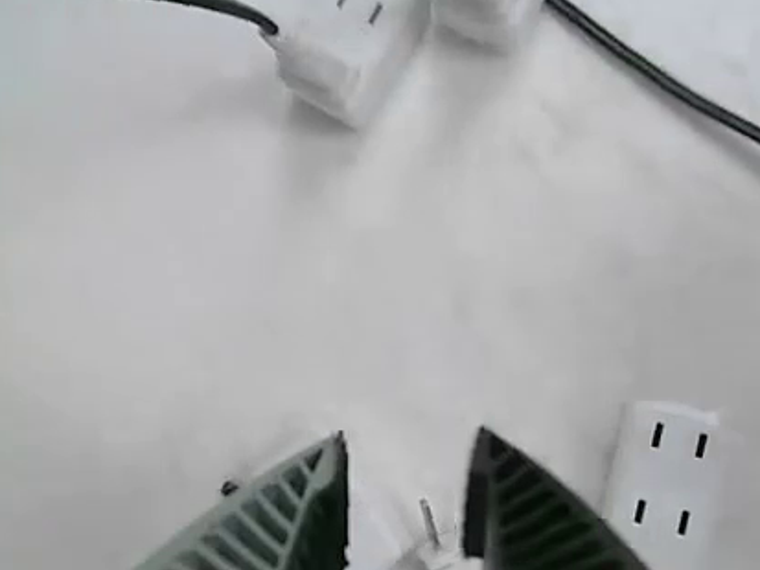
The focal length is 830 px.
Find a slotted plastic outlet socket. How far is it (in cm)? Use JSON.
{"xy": [667, 486], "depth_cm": 23.1}
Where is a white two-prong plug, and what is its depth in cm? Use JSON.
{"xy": [437, 548], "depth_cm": 24.1}
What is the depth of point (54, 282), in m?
0.261
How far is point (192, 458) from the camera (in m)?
0.255
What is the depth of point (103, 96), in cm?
25.3
